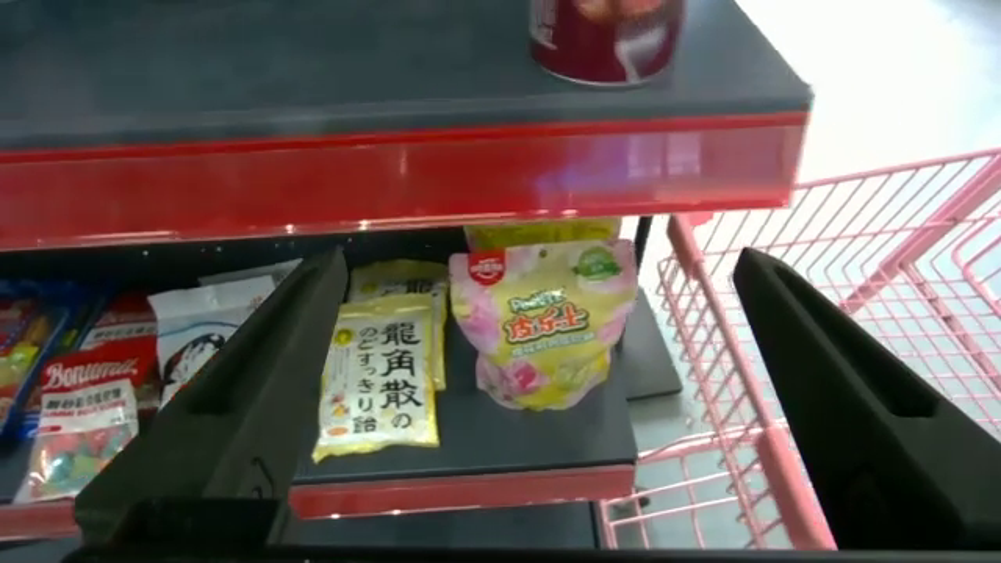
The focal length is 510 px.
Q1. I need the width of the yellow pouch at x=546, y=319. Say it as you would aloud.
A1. Six inches.

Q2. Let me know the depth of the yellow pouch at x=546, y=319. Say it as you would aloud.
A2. Nineteen inches.

